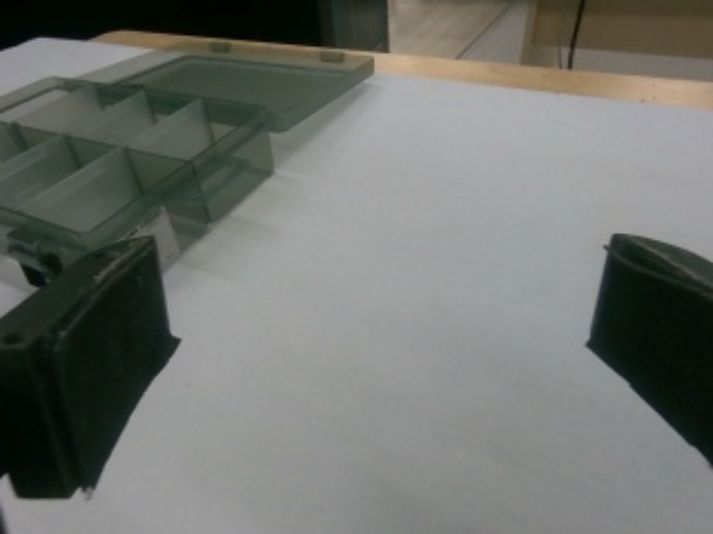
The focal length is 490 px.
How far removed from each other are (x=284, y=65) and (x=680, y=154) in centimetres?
31.7

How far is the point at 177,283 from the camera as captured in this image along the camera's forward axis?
0.756 ft

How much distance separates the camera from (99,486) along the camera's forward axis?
15.8 cm

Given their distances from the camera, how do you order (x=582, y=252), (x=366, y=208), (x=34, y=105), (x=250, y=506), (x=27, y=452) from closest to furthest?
(x=27, y=452), (x=250, y=506), (x=582, y=252), (x=366, y=208), (x=34, y=105)

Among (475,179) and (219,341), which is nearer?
(219,341)

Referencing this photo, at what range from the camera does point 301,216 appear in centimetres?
26.4

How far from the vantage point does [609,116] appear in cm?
31.9

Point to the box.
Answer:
(76,167)

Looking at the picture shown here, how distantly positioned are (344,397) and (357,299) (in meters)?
0.050

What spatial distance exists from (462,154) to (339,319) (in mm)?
149

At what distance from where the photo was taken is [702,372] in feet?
0.231

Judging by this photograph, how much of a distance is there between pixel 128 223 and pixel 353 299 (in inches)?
4.03

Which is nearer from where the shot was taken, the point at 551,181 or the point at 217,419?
the point at 217,419

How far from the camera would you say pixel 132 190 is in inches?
10.18

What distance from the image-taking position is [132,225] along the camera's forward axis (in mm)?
208

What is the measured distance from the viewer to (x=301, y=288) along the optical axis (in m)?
0.222

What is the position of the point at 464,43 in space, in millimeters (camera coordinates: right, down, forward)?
(546, -1136, 2460)

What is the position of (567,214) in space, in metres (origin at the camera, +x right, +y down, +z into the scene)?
(0.106, -0.026, 0.246)
